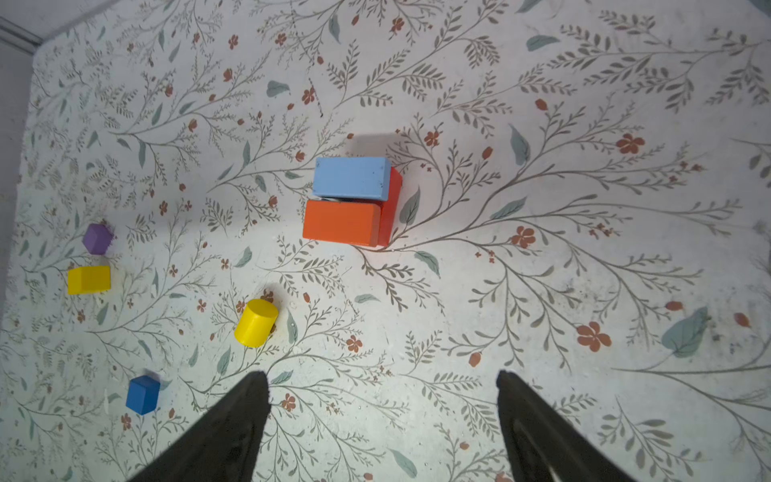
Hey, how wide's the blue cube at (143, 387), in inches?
Something like 1.3 inches.
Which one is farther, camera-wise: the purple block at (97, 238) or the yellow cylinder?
The purple block, I'd say.
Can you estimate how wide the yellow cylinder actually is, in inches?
Something like 1.1 inches.
